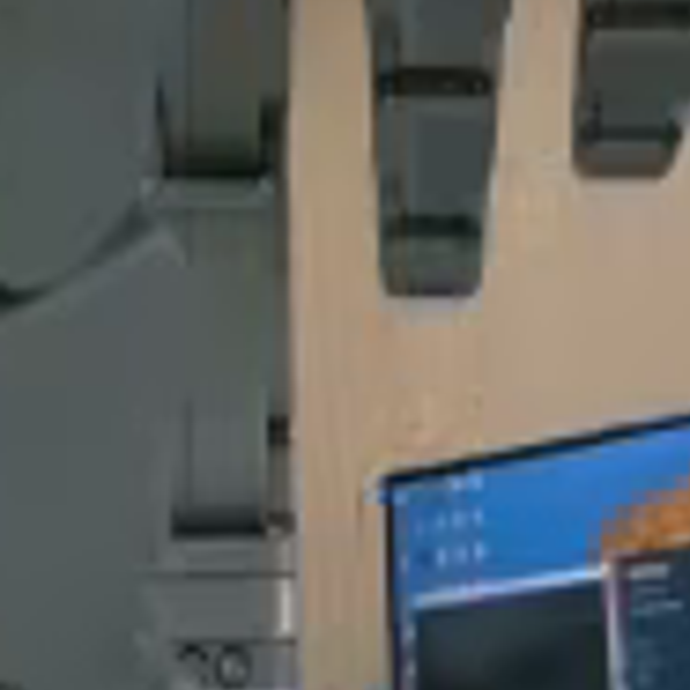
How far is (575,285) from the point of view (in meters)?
2.688

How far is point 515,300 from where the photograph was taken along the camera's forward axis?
2733mm

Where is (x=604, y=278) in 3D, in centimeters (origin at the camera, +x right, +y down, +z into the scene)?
(67.8, -12.7, 266.6)

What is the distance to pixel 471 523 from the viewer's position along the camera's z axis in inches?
40.17

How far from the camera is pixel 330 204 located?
9.657 feet

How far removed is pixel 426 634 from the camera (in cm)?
101.3

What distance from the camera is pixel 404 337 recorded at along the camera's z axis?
2.816 m

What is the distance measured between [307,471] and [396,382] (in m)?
0.313

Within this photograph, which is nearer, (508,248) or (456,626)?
(456,626)

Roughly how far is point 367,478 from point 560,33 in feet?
3.419

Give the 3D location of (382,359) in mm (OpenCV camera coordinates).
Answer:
(104, 36, 2827)

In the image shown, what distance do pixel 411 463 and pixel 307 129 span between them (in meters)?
0.797

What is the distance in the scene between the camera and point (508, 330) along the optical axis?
2.727 metres

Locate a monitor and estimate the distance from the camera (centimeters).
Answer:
(686,619), 90.9 centimeters

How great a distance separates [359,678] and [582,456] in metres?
1.834

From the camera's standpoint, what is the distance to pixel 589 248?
2690 millimetres
